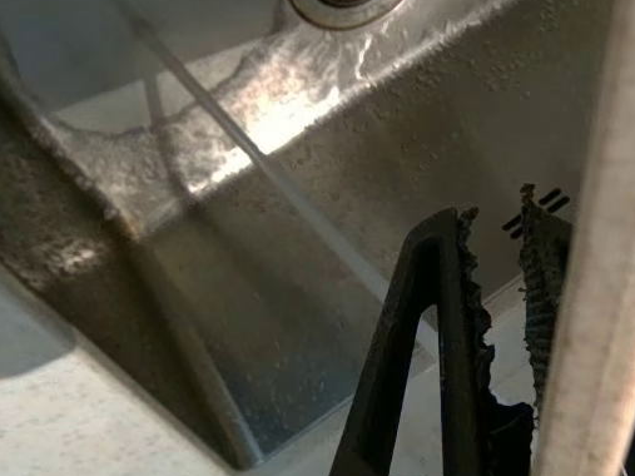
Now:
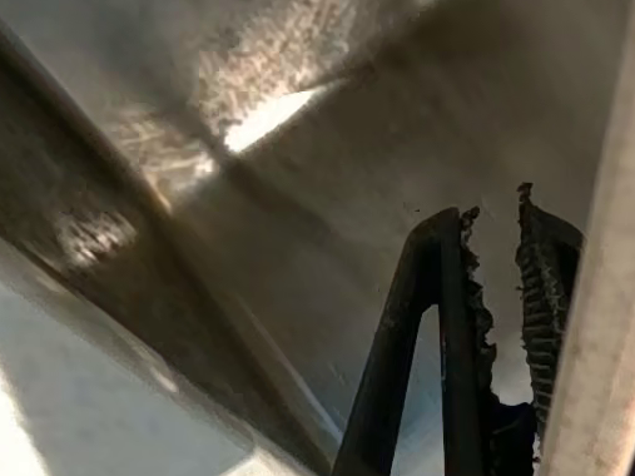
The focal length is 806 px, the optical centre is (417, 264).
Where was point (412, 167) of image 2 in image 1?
[333, 220]
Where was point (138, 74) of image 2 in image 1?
[120, 128]
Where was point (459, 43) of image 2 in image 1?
[385, 123]
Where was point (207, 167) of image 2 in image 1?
[170, 204]
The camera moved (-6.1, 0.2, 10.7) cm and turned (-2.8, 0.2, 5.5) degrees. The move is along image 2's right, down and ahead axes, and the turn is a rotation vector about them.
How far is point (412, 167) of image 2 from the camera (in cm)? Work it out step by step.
Match in image 1: (333, 220)
Lens distortion: small
Without the rotation = (333, 220) rotated by (2.8, -0.2, -5.5) degrees = (324, 189)
Disparity in x = 324 − 412 = -88 px
Pixels from centre = 324 − 417 = -93 px
Depth = (focal length × move right − pixels from centre × move ahead) / disparity = (806 × (-6.1) − (-93) × 10.7) / (-88) = (-4916.6 − (-995.1)) / (-88) = -3921.5 / (-88) = 44.6 cm
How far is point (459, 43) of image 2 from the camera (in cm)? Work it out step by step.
Match in image 1: (385, 123)
Lens distortion: small
Without the rotation = (385, 123) rotated by (2.8, -0.2, -5.5) degrees = (366, 86)
Disparity in x = 366 − 459 = -93 px
Pixels from centre = 366 − 417 = -51 px
Depth = (focal length × move right − pixels from centre × move ahead) / disparity = (806 × (-6.1) − (-51) × 10.7) / (-93) = (-4916.6 − (-545.7)) / (-93) = -4370.9 / (-93) = 47.0 cm
